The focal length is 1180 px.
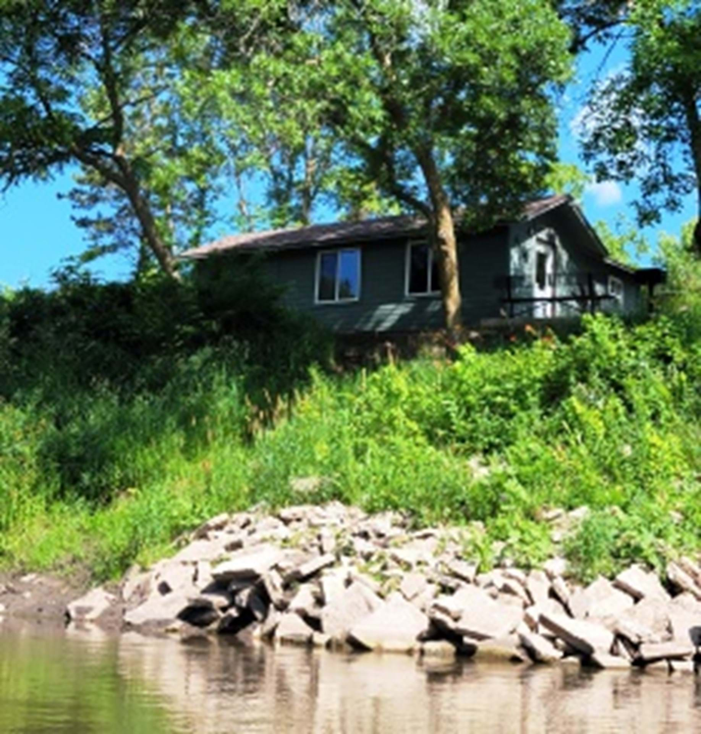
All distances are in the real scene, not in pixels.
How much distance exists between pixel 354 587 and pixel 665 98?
660 inches

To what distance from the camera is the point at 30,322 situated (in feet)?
82.1

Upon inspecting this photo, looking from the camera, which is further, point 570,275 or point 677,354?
point 570,275

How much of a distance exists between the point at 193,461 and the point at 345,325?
18773 millimetres

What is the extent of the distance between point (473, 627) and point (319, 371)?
13.3 meters

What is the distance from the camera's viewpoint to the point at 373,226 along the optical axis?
35.3 m

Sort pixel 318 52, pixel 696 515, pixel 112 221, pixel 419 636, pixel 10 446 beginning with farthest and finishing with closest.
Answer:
1. pixel 112 221
2. pixel 318 52
3. pixel 10 446
4. pixel 696 515
5. pixel 419 636

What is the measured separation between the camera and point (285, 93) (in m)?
22.1

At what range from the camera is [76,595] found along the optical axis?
40.6 ft

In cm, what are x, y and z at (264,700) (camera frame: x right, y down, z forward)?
(-48, 187, 661)

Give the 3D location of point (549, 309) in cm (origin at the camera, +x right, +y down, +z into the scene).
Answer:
(572, -166, 3381)

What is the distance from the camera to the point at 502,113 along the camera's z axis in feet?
77.7

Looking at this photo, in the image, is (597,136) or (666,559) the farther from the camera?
(597,136)

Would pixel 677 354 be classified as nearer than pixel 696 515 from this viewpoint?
No

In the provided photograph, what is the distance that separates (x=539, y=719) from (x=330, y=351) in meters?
18.4

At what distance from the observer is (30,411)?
17359mm

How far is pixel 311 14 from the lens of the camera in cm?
2350

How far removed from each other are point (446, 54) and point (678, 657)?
1593cm

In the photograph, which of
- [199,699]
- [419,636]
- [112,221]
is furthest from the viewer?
[112,221]

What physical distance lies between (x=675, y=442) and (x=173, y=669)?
746 centimetres

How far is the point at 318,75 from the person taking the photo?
72.1 feet

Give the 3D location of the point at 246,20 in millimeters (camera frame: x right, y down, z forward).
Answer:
(-2014, -6687, 22781)

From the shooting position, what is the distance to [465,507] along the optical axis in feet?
39.3
